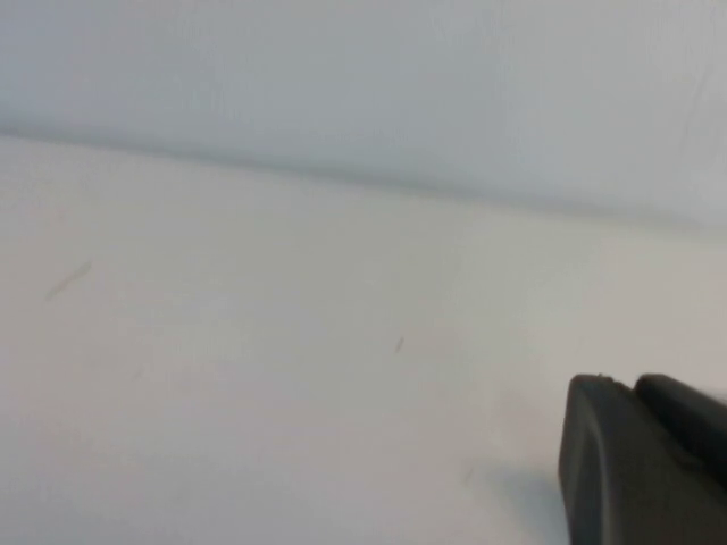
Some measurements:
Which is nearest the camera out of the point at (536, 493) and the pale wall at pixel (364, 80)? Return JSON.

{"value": "point at (536, 493)"}

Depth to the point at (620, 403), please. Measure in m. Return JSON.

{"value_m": 0.098}

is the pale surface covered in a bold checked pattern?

No, it's plain with a few faint marks.

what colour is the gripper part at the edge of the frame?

dark grey to black

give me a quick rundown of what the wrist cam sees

Mostly a bare, pale surface with a few faint marks on it, meeting a light bluish-grey area along a slightly sloped line near the top. A dark gripper part pokes in at the lower right. No loose objects are in view.

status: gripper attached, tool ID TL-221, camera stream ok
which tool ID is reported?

TL-221

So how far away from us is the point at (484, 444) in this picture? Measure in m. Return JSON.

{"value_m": 0.372}

